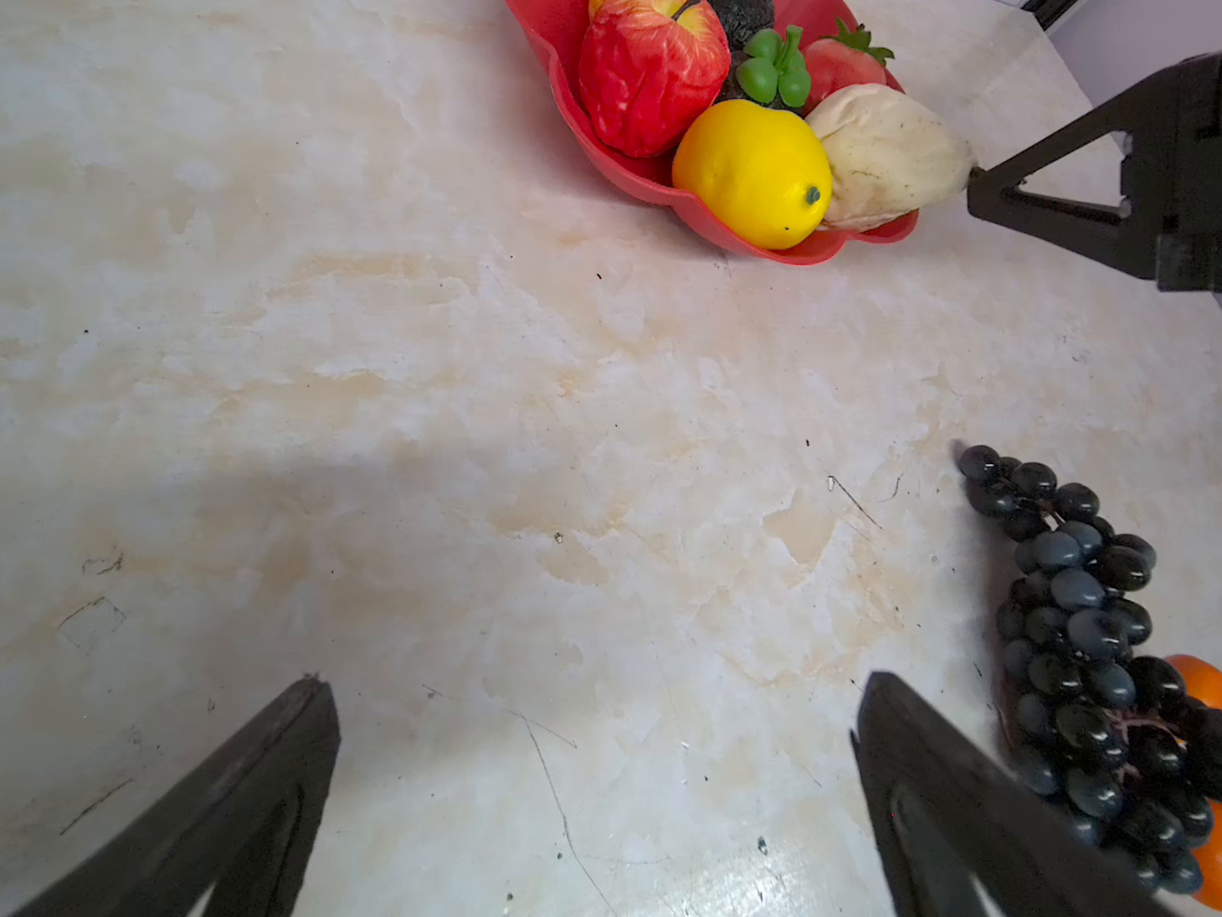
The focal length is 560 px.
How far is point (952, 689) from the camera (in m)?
0.255
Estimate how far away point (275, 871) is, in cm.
8.1
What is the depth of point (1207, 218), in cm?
18.0
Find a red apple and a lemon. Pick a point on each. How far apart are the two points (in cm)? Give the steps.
Red apple: at (657, 60), depth ~ 25.7 cm
Lemon: at (752, 157), depth ~ 24.4 cm
Gap in the image plane ~ 6.1 cm
Depth gap = 25.7 - 24.4 = 1.3 cm
Straight-line distance = sqrt(gap in the image plane**2 + depth gap**2) = sqrt(6.1**2 + 1.3**2) = 6.2 cm
